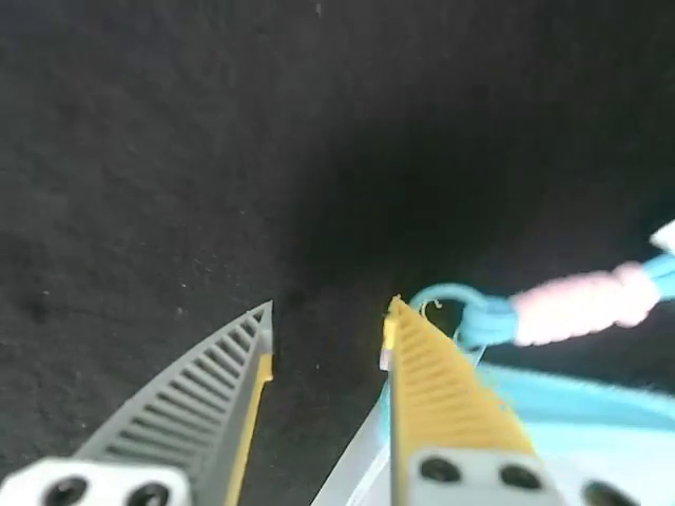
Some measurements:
Q1. In this photo, does the surface at <40, 436> lie less than 0.22 m from the point the shot was taken from? (Y/N)
A1. Y.

Q2. How far off is the pink strap bead at <579, 306> from the surface at <40, 436>? I need it in meters.
A2. 0.174

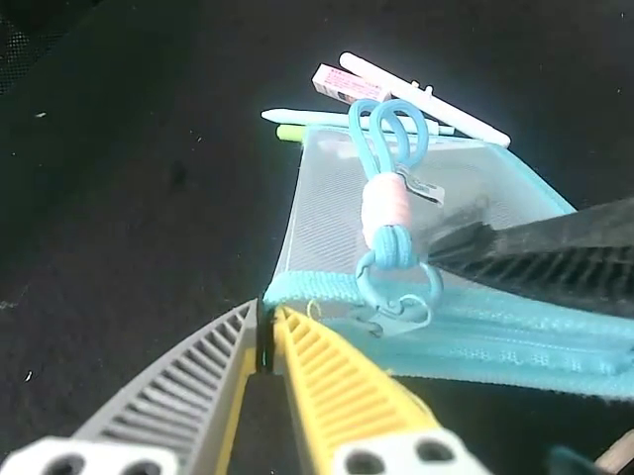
Q3. In this photo, does the pens at <426, 99> lie less than 0.2 m from the point the shot was taken from? (Y/N)
A3. N.

Q4. How far off is the surface at <363, 398> from the pens at <426, 99>? I need it in meters.
A4. 0.278

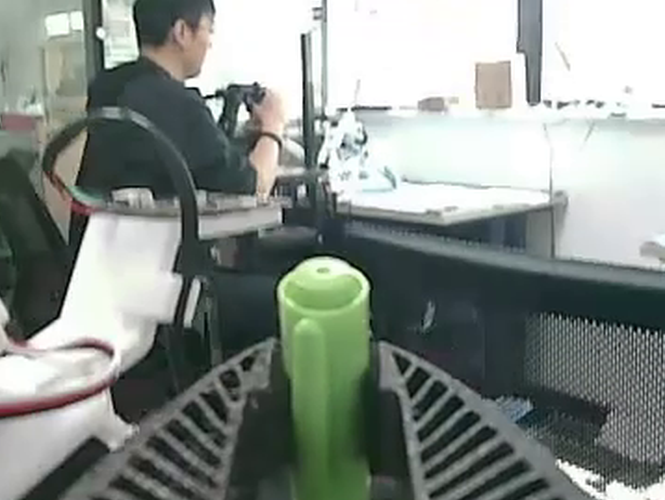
Q5. In this photo, does the surface at <584, 56> lie less than 1 m from the point the shot was taken from? (Y/N)
A5. N.

Q6. How far off is the surface at <584, 56> from the surface at <632, 4>? I need it in meters.
A6. 0.224

